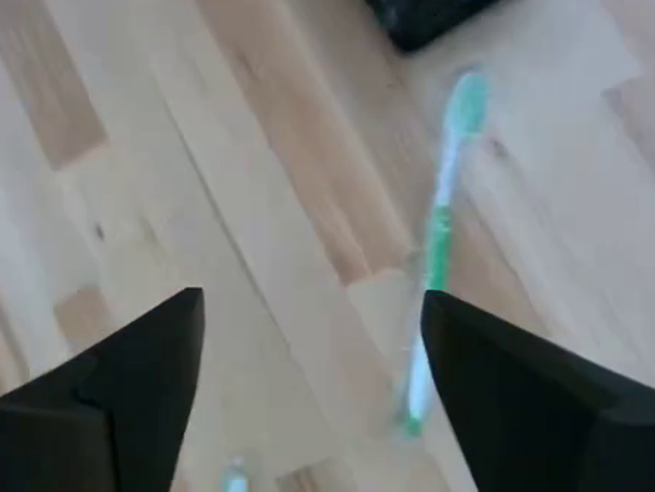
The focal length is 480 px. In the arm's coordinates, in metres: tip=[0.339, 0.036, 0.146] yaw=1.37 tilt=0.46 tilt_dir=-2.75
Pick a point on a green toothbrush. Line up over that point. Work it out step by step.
Green toothbrush: pixel (437, 240)
Going straight down, the gripper lands at: (364, 267)
Gap right in the image ~ 0.036 m
Gap up in the image ~ 0.014 m
Image right, in the arm's axes = (cos(yaw), sin(yaw)) = (cos(1.37), sin(1.37)) = (0.199, 0.980)
Image up, in the arm's axes = (-sin(yaw), cos(yaw)) = (-0.980, 0.199)
Move = gap right * image right + gap up * image up = 0.036 * (0.199, 0.980) + 0.014 * (-0.980, 0.199) = (-0.007, 0.038) m
Target = tip + move = (0.339, 0.036) + (-0.007, 0.038) = (0.332, 0.074) m
Length of the move = sqrt((-0.007)**2 + 0.038**2) = 0.039 m
Lined up already (within 0.02 m)? 0.039 >= 0.02, so no
